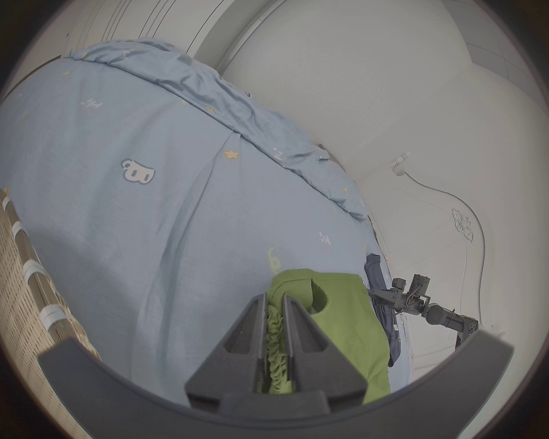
Would the point at [181, 243] be farther from the viewpoint than the point at [361, 183]?
no
Depth of the point at [388, 226] from the viewer? Report lengths in centimeters. Roughly is fine. Tell me briefly.
Somewhere near 89 cm.
distance camera the point at [254, 140]
Report lengths in centimeters. Roughly is fine. Tell me briefly.
Close to 38 cm.
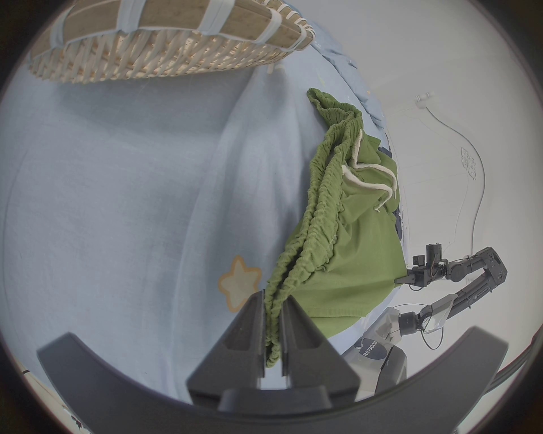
Would the point at [206, 92] be farther from the viewpoint than the point at [287, 122]?
no
Depth of the point at [151, 221] from the viewer? Report lengths in centimeters. Roughly is fine. Tell me briefly.
Somewhere near 7 cm.
distance camera the point at [219, 103]
Report lengths in centimeters. Roughly is fine. Tell me briefly.
Close to 10 cm.
